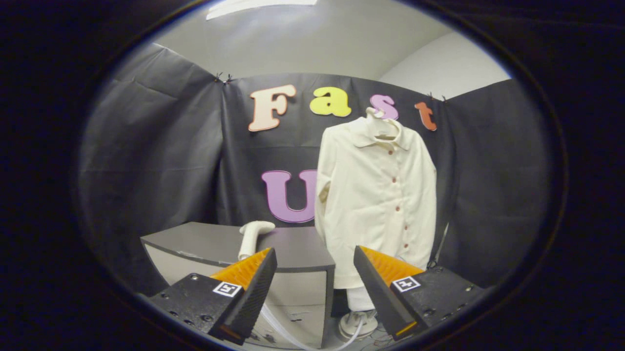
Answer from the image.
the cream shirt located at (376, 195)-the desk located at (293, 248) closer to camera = desk
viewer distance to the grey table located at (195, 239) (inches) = 12.8
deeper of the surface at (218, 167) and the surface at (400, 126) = surface at (218, 167)
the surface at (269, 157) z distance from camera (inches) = 30.3
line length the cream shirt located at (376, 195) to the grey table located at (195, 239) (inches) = 21.4
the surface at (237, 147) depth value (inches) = 29.3
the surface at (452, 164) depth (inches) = 33.9
